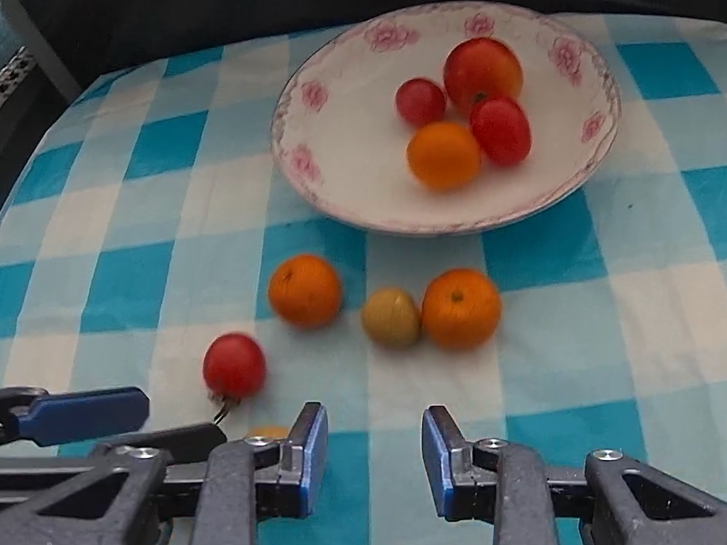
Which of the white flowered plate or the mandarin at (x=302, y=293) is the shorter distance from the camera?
the mandarin
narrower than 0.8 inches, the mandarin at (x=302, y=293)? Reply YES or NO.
NO
